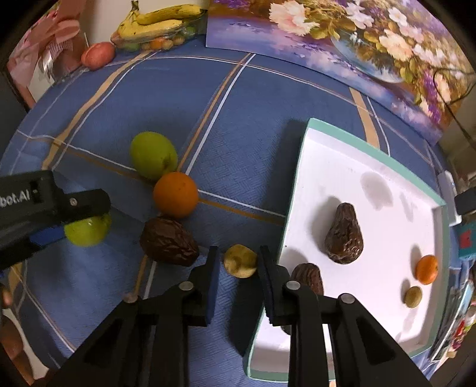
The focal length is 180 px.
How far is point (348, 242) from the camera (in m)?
0.117
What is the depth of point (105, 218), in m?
0.109
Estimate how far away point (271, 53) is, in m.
0.246
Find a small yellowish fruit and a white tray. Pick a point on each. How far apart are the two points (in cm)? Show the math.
Small yellowish fruit: at (240, 261), depth ≈ 11.6 cm
White tray: at (342, 166), depth ≈ 17.3 cm
Difference in the image plane ≈ 13.7 cm
Depth difference = 17.3 - 11.6 = 5.7 cm
Distance = √(difference in the image plane² + depth difference²) = √(13.7² + 5.7²) = 14.8 cm
